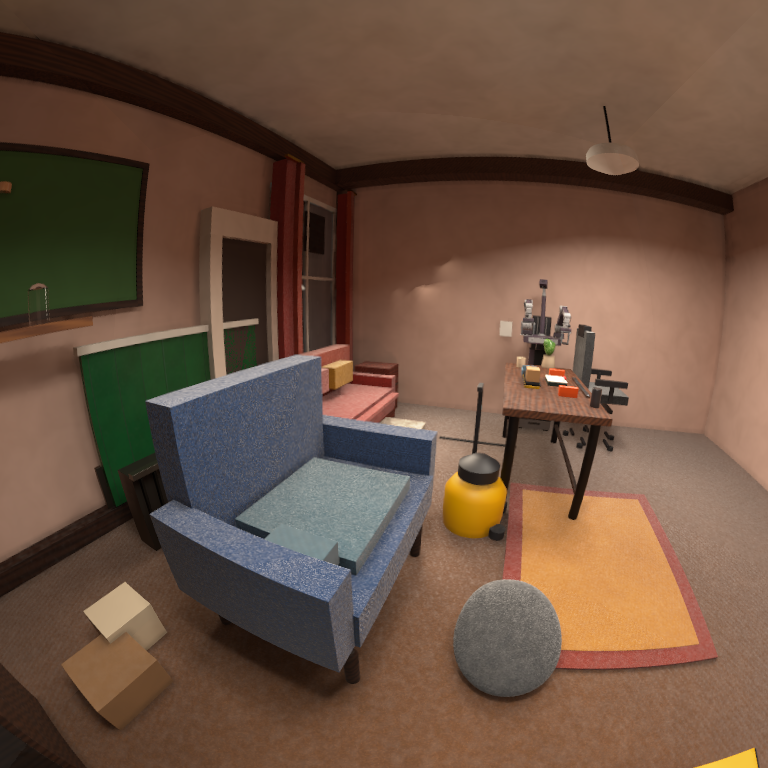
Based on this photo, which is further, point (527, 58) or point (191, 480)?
point (527, 58)

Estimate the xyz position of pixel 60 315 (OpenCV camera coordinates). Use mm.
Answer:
(-1891, -400, 1365)

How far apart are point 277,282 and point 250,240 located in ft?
1.738

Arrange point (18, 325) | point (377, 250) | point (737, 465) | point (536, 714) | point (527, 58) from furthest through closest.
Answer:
point (377, 250)
point (737, 465)
point (527, 58)
point (18, 325)
point (536, 714)

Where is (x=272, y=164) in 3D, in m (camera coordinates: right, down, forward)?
(-1.174, -2.311, 3.006)

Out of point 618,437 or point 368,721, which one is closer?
point 368,721

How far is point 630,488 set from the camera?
7.636 ft

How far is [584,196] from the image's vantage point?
3.261 m

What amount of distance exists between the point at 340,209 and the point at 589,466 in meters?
4.148

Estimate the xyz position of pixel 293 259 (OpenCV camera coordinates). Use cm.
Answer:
(-90.3, -124.2, 321.9)

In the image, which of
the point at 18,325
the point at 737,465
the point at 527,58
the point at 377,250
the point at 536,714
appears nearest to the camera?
the point at 536,714

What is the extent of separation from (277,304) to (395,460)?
216.5cm

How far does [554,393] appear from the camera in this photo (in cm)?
229.5

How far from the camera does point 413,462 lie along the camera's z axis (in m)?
1.730

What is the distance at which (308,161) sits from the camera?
11.078 feet

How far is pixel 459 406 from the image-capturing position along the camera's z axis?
4445mm

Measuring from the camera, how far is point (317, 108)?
7.769ft

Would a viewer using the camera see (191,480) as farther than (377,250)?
No

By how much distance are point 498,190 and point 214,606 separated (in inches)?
181.03

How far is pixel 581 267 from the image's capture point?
350.4cm

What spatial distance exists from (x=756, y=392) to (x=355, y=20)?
4.866 meters

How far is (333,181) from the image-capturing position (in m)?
3.964

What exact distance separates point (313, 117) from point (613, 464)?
4372 mm
